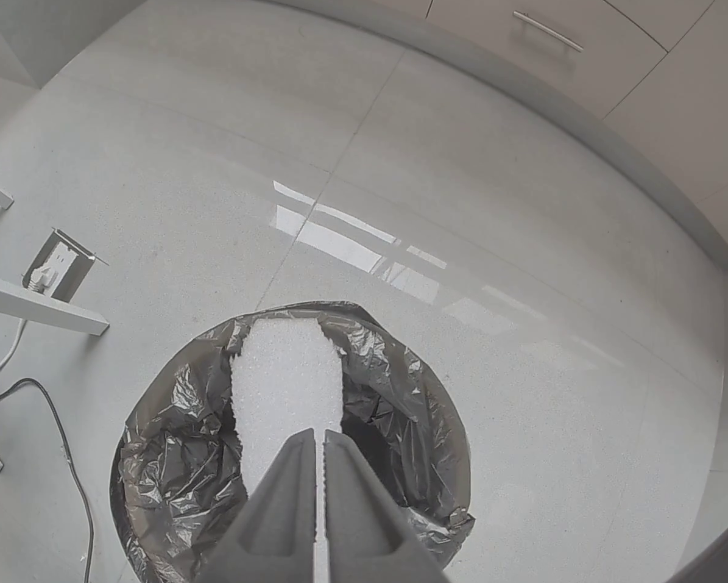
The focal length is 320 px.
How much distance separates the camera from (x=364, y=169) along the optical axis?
53.4 centimetres

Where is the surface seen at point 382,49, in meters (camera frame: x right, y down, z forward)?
(0.064, -0.572, 0.635)

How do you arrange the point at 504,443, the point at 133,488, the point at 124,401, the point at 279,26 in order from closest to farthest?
1. the point at 133,488
2. the point at 124,401
3. the point at 504,443
4. the point at 279,26

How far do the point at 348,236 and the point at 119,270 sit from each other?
37.2 cm

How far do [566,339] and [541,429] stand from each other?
0.165 m

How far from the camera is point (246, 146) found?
0.497 meters

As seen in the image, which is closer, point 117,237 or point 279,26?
point 117,237

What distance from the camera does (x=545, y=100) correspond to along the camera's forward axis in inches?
25.24

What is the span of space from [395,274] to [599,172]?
65.0 centimetres

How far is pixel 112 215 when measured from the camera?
0.414 metres

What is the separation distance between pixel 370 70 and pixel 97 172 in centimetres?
60.4

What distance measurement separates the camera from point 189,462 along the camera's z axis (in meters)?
0.173

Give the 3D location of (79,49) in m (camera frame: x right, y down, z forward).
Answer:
(-0.701, -0.614, 0.457)

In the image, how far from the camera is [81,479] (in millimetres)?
312

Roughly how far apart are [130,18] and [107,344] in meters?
0.880

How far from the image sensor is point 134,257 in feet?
1.345

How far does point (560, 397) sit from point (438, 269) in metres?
0.320

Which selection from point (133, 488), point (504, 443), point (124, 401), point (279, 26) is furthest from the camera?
point (279, 26)

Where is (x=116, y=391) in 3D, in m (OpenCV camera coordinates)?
(-0.349, 0.152, 0.359)

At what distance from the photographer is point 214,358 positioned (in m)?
0.161

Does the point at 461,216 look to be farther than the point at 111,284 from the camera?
Yes

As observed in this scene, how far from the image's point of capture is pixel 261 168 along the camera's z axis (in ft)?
1.617
